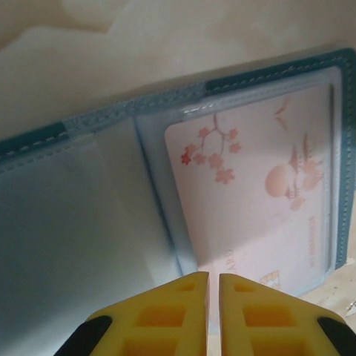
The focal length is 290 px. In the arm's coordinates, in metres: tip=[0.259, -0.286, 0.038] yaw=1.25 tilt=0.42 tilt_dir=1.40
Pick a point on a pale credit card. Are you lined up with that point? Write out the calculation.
Pale credit card: at (262, 185)
Where the gripper would land: (199, 262)
Offset right in the picture ≈ 0.023 m
Offset up in the picture ≈ 0.026 m
Picture right, in the arm's axes = (cos(yaw), sin(yaw)) = (cos(1.25), sin(1.25)) = (0.315, 0.949)
Picture up, in the arm's axes = (-sin(yaw), cos(yaw)) = (-0.949, 0.315)
Move = offset right × picture right + offset up × picture up = 0.023 × (0.315, 0.949) + 0.026 × (-0.949, 0.315) = (-0.017, 0.030) m
Target = tip + move = (0.259, -0.286) + (-0.017, 0.030) = (0.242, -0.256) m
Distance to move = √((-0.017)² + 0.030²) = 0.034 m
Lined up (within 0.02 m)? 0.034 ≥ 0.02, so no
